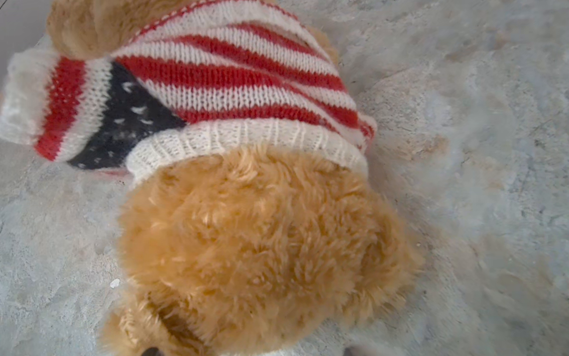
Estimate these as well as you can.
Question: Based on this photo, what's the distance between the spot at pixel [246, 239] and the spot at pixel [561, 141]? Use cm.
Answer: ~17.0 centimetres.

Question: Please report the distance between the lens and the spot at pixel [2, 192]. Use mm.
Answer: ~361 millimetres.

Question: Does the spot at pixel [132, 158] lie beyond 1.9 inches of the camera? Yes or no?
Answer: Yes.

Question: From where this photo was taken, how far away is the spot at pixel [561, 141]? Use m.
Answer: ~0.185 metres.

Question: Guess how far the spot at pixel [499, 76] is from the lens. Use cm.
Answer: ~20.8 centimetres.

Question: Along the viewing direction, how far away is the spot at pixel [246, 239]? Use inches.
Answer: ~4.4 inches.

